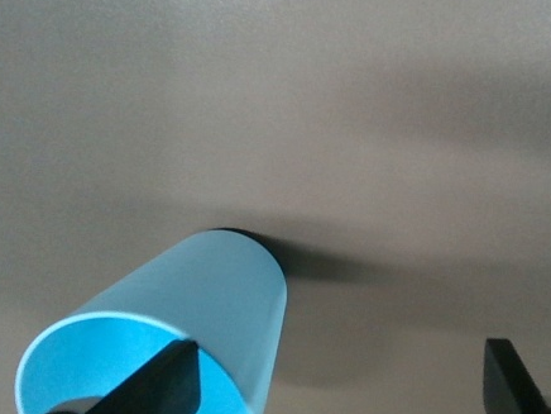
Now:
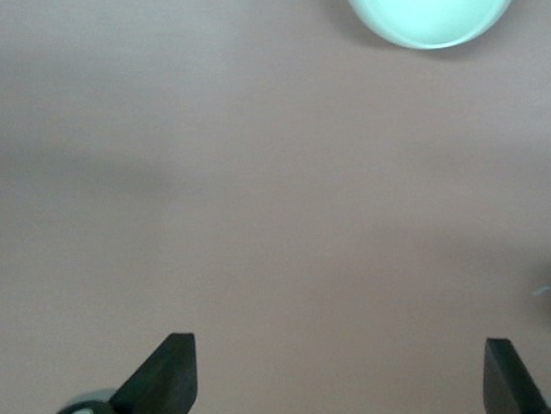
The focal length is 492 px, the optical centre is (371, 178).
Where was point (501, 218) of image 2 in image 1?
out of view
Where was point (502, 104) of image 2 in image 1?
out of view
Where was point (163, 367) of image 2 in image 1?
on the gripper
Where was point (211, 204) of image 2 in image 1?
[266, 151]
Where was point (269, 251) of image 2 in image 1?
[400, 255]
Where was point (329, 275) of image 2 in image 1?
[530, 304]
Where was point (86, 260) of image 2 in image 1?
[9, 275]
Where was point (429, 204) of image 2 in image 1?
out of view
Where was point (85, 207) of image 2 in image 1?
out of view
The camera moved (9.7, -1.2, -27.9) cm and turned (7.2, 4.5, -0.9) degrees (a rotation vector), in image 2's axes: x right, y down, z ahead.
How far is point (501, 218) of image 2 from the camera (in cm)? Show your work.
Same point in image 1: out of view, so can't triangulate
Estimated depth ≈ 49.1 cm
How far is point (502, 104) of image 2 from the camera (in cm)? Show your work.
Same point in image 1: out of view, so can't triangulate
Estimated depth ≈ 46.8 cm
